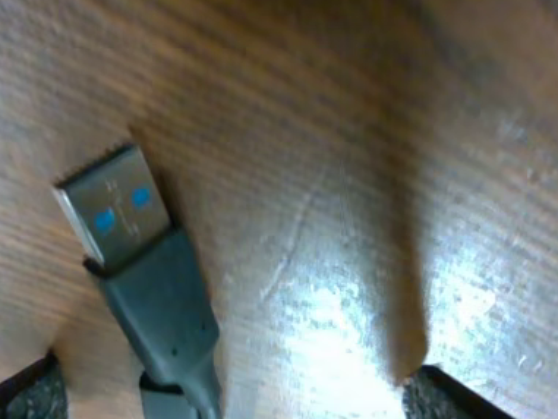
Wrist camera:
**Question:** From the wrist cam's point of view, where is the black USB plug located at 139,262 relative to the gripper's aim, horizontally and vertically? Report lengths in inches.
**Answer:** Adjust 0.6 in to the left and 1.3 in up.

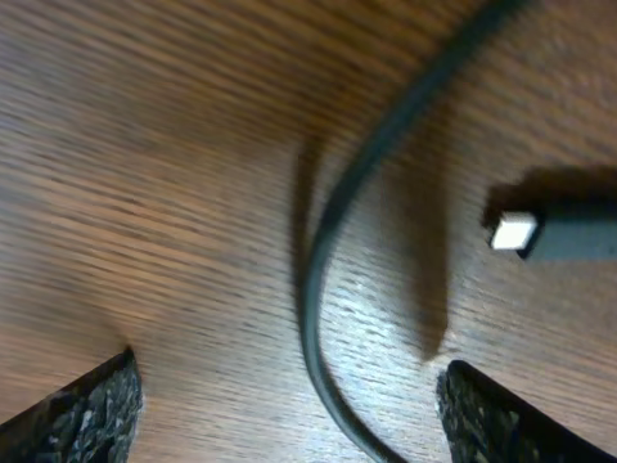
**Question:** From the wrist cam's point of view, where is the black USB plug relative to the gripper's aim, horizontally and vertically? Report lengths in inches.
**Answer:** Adjust 2.1 in to the right and 1.5 in up.

